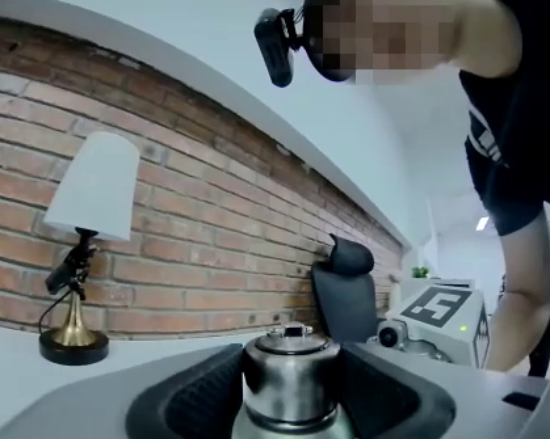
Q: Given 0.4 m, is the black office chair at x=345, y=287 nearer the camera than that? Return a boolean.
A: False
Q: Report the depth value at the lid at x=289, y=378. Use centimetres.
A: Approximately 6.9 cm.
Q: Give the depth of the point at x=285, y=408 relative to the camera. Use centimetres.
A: Approximately 6.7 cm.
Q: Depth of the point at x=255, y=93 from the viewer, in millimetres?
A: Approximately 568 mm.
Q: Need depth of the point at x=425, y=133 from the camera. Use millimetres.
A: Approximately 1910 mm.
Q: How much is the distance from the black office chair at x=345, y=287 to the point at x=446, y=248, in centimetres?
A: Approximately 326.8 cm.
